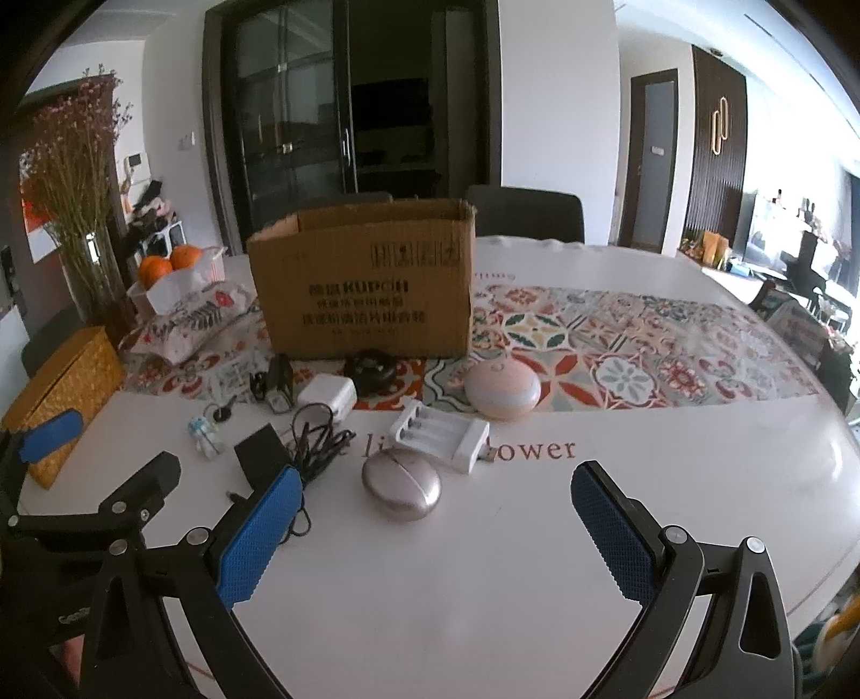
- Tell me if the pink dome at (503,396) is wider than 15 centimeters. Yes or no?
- No
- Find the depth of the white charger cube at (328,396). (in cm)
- 28.6 centimeters
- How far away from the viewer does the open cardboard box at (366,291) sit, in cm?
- 31.4 centimeters
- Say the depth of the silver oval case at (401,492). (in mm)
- 212 millimeters
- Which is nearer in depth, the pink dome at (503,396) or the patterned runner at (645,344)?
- The pink dome
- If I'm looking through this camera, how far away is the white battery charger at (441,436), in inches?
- 10.8 inches
